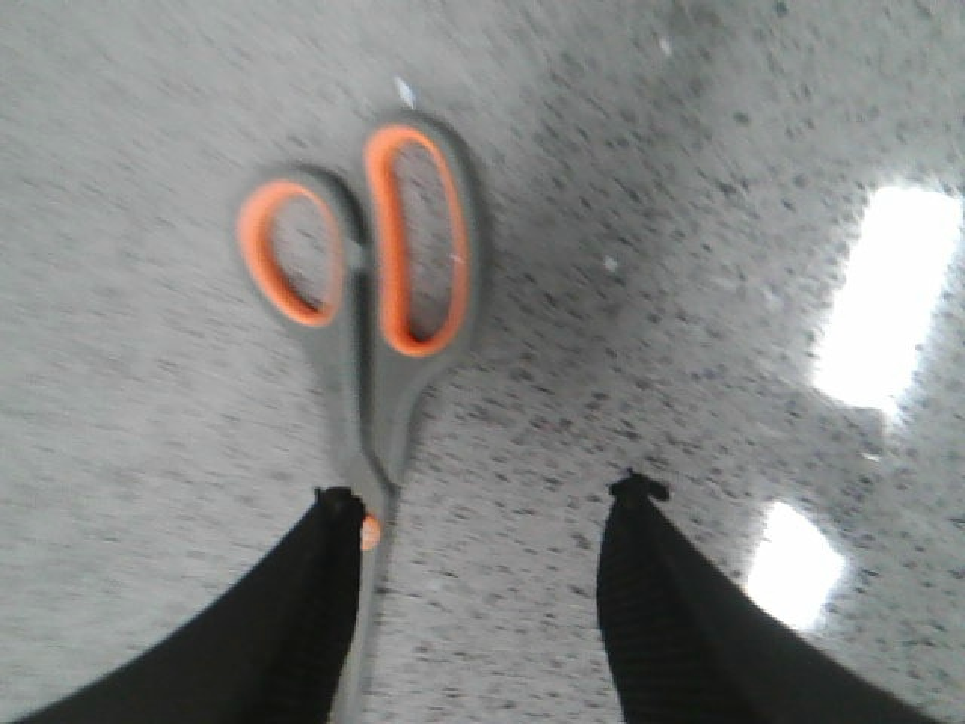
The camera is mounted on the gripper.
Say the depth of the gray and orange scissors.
212 millimeters.
